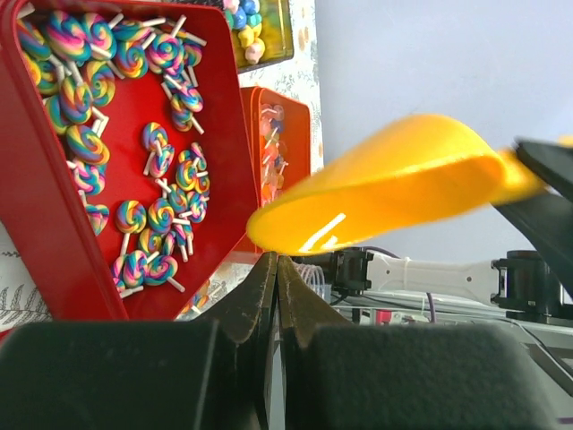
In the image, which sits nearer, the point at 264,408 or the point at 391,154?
the point at 264,408

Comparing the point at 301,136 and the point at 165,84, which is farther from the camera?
the point at 301,136

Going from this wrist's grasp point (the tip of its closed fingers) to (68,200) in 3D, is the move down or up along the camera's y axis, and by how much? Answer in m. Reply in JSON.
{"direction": "up", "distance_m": 0.026}

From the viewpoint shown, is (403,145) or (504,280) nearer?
(403,145)

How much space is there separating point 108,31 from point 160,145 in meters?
0.080

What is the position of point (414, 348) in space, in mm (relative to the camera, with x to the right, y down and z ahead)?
(12, 12, 31)

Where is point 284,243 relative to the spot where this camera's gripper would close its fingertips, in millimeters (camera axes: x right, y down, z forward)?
(4, -6, 17)

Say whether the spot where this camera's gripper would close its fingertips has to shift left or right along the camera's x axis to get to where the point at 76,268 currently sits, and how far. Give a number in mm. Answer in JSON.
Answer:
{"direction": "left", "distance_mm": 103}

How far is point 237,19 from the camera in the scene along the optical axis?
0.371 meters

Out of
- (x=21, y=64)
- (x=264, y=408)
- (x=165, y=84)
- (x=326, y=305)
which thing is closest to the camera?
(x=264, y=408)

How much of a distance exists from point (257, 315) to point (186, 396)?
53mm

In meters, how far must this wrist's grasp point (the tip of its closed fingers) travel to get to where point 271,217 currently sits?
0.022

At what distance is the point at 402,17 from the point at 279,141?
423mm

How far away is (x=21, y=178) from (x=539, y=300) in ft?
1.760

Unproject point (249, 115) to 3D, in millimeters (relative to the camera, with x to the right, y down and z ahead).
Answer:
(-29, -100, 340)

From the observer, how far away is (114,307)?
0.185 meters

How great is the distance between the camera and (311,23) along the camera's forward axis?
2.251 ft

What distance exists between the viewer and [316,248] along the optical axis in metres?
0.173

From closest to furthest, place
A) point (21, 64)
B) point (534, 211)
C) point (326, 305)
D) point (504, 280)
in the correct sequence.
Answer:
point (326, 305) < point (21, 64) < point (534, 211) < point (504, 280)

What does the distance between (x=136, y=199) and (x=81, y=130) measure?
0.073 m

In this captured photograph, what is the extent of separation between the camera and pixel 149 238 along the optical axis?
0.891ft

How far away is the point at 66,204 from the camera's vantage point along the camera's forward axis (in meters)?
0.159

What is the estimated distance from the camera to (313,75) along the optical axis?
719 millimetres

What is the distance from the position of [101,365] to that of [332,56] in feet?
2.723

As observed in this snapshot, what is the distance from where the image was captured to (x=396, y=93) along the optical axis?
75.6 centimetres

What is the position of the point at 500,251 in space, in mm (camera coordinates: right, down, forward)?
(511, 76, 801)

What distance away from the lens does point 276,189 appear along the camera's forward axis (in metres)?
0.516
